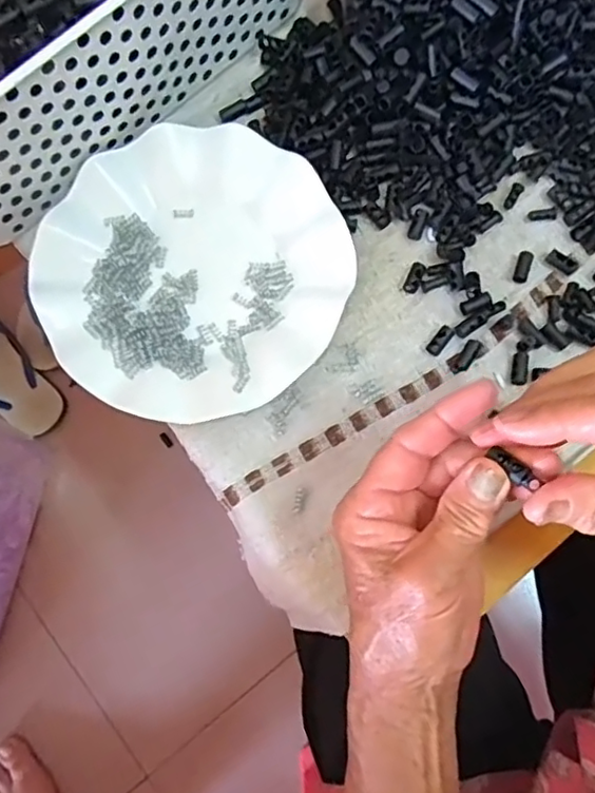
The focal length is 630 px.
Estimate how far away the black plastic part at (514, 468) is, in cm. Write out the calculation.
Opposite edges: (494, 446), (534, 491)
True span ≈ 2.5 cm
Apparent span = √((534 - 494)² + (491 - 446)²) = 60 px
Distance from the camera = focal length × true span / apparent span = 630 × 2.5 / 60 = 26.2 cm
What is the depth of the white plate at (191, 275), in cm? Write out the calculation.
Opposite edges: (28, 273), (356, 273)
True span ≈ 20.0 cm
Apparent span = 356 - 28 = 328 px
Distance from the camera = focal length × true span / apparent span = 630 × 20.0 / 328 = 38.4 cm
